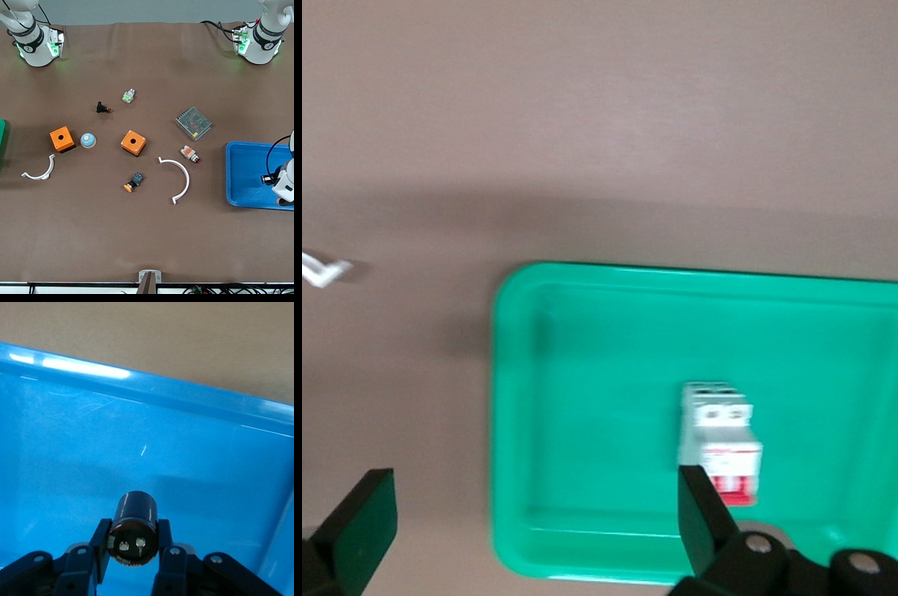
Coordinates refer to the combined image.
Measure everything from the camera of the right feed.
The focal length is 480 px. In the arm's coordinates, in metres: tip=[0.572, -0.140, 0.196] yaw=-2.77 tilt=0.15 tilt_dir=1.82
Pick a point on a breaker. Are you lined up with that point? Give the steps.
Breaker: at (720, 439)
Going straight down, the gripper lands at: (555, 311)
Error right in the image: about 0.111 m
Error up in the image: about -0.073 m
Image right, in the arm's axes = (cos(yaw), sin(yaw)) = (cos(-2.77), sin(-2.77)) = (-0.932, -0.363)
Image up, in the arm's axes = (-sin(yaw), cos(yaw)) = (0.363, -0.932)
Move = error right * image right + error up * image up = 0.111 * (-0.932, -0.363) + (-0.073) * (0.363, -0.932) = (-0.130, 0.028) m
Goal = tip + move = (0.572, -0.140) + (-0.130, 0.028) = (0.442, -0.112) m
Length of the move = sqrt((-0.130)^2 + 0.028^2) = 0.133 m
Lined up (within 0.02 m)? 0.133 >= 0.02, so no
